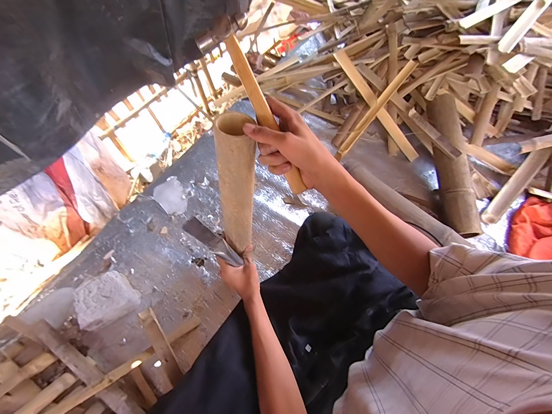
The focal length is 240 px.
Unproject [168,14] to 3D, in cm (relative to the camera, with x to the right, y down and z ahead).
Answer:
(-47.1, -84.9, 104.6)

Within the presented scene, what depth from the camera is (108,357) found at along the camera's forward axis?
631 mm

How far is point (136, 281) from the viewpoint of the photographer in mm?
727

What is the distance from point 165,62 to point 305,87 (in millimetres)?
677

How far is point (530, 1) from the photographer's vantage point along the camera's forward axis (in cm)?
80.2

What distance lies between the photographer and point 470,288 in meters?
0.287

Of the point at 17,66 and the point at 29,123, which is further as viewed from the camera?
the point at 29,123

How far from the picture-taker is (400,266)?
1.309 feet

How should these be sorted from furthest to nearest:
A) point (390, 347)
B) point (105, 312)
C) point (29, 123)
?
1. point (29, 123)
2. point (105, 312)
3. point (390, 347)

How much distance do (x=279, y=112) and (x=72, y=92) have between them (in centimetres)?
104.7

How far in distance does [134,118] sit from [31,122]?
598 mm

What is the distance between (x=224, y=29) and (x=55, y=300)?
2.803ft

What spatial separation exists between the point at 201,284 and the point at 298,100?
0.908 meters

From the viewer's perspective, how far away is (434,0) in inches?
31.97

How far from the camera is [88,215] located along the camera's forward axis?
1201 millimetres

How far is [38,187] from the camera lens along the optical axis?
100.1cm

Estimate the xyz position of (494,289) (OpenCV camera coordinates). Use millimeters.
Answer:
(239, 91, 261)

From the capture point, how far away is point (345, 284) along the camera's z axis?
1.806 ft

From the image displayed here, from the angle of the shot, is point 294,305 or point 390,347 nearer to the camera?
point 390,347

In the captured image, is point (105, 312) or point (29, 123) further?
point (29, 123)

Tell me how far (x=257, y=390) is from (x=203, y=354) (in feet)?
0.429

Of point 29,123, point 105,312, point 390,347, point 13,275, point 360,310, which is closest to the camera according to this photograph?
point 390,347

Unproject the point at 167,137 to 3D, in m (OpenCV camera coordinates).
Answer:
(-0.731, -0.471, 1.603)
